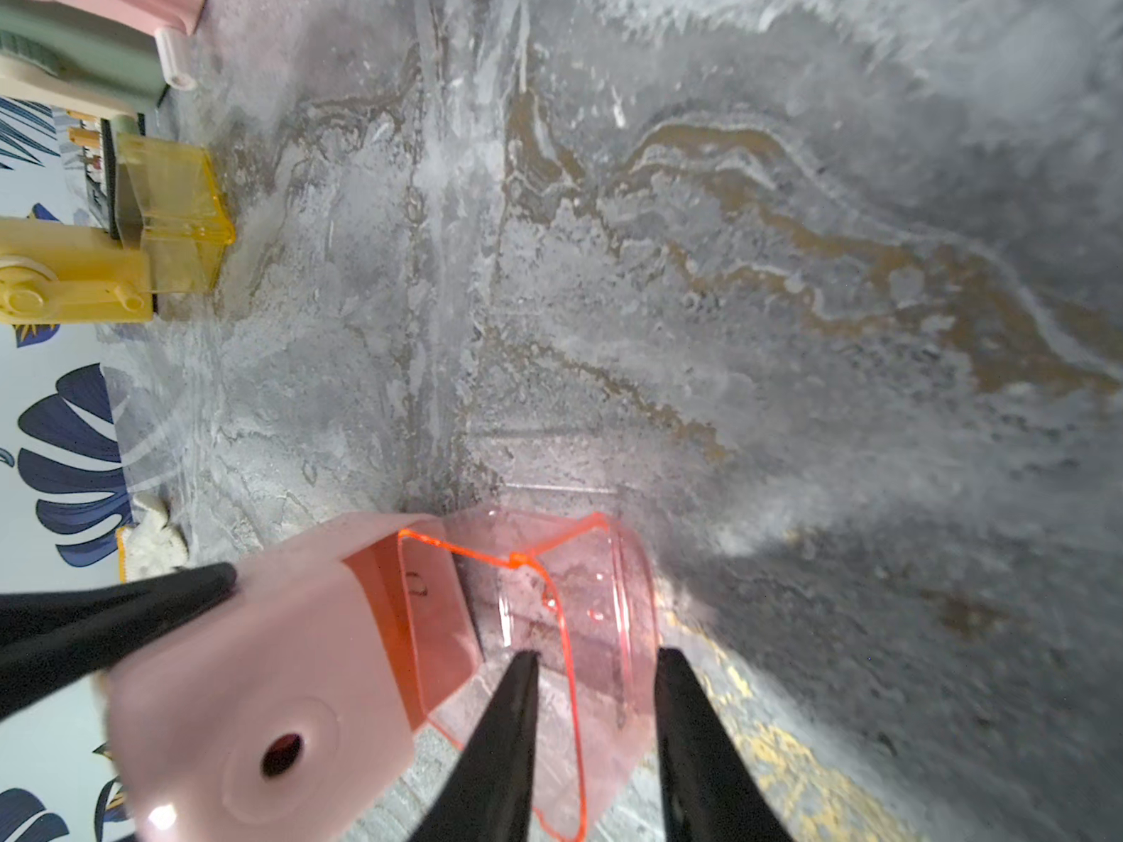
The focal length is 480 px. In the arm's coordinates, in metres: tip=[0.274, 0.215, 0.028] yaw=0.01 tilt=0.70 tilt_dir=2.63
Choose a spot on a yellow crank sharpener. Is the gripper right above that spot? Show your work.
Yellow crank sharpener: at (45, 277)
Going straight down, the gripper lands at: (658, 627)
Gap right in the picture ~ -0.378 m
Gap up in the picture ~ 0.093 m
Picture right, in the arm's axes = (cos(yaw), sin(yaw)) = (cos(0.01), sin(0.01)) = (1.000, 0.010)
Picture up, in the arm's axes = (-sin(yaw), cos(yaw)) = (-0.010, 1.000)
Move = gap right * picture right + gap up * picture up = -0.378 * (1.000, 0.010) + 0.093 * (-0.010, 1.000) = (-0.379, 0.089) m
Target = tip + move = (0.274, 0.215) + (-0.379, 0.089) = (-0.105, 0.304) m
Length of the move = sqrt((-0.379)**2 + 0.089**2) = 0.389 m
Lined up (within 0.02 m)? 0.389 >= 0.02, so no
